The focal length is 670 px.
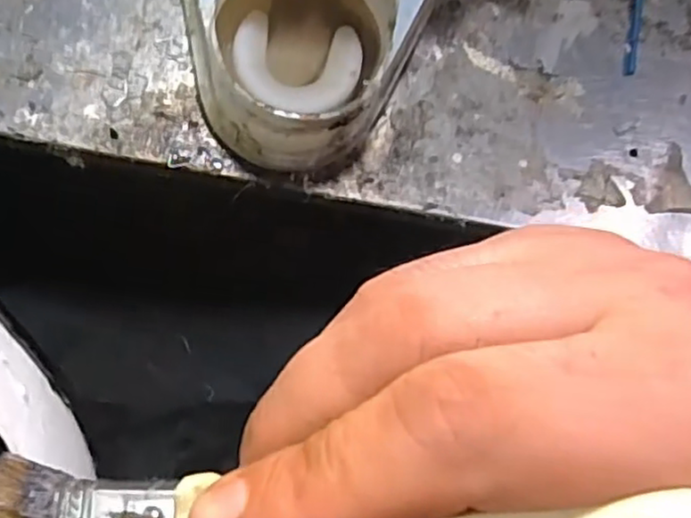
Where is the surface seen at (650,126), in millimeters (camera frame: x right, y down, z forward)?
(179, -78, 420)

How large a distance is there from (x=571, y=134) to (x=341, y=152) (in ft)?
0.460

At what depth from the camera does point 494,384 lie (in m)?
0.096

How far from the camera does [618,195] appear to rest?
40.7 centimetres

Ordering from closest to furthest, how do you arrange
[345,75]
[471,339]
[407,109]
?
1. [471,339]
2. [345,75]
3. [407,109]

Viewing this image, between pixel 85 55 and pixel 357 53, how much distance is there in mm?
148

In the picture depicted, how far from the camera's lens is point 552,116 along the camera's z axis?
1.336 feet

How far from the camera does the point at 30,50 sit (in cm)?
35.1

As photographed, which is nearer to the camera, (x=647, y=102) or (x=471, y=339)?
(x=471, y=339)

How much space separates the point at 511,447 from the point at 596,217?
0.338 metres

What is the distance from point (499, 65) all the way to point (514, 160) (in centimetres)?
5.6

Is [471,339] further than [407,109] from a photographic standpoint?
No

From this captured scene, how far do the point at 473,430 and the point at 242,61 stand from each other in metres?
0.275

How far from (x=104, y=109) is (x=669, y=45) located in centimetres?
33.6

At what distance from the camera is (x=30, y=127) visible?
1.130 ft

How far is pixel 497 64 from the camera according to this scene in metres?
0.404

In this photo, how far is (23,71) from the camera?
34.8 centimetres

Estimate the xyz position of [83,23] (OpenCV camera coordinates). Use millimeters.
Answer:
(-144, -128, 359)

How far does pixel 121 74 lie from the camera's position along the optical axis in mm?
359

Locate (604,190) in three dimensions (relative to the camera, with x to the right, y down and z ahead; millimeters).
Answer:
(149, -39, 407)

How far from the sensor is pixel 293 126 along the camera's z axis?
1.047 ft

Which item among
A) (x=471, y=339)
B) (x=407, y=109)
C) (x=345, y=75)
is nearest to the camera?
(x=471, y=339)
